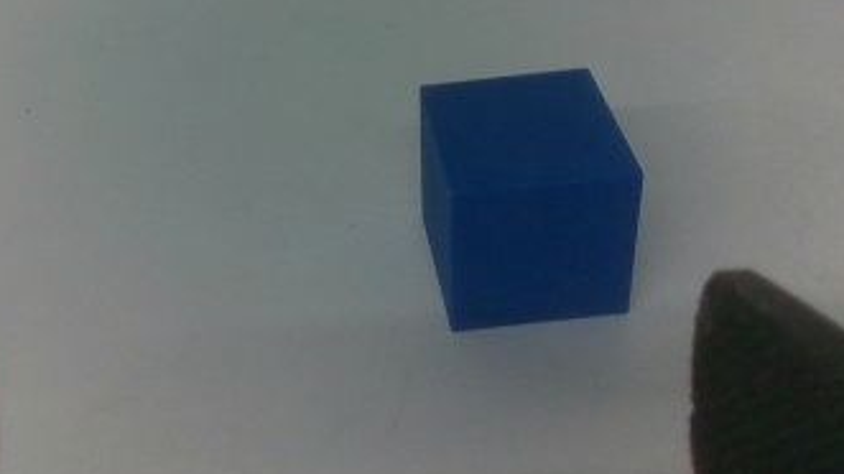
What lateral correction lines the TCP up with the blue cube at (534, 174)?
right 2.2 in

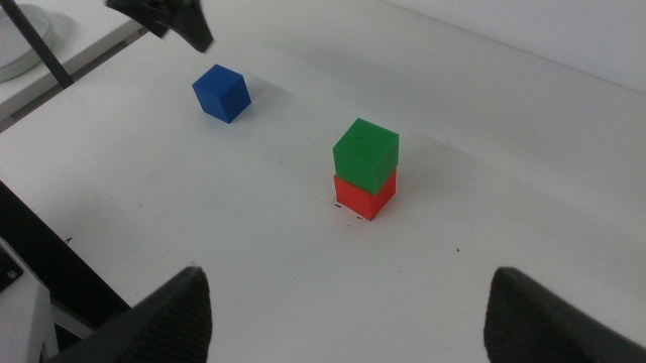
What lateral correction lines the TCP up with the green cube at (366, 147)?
right 1.4 in

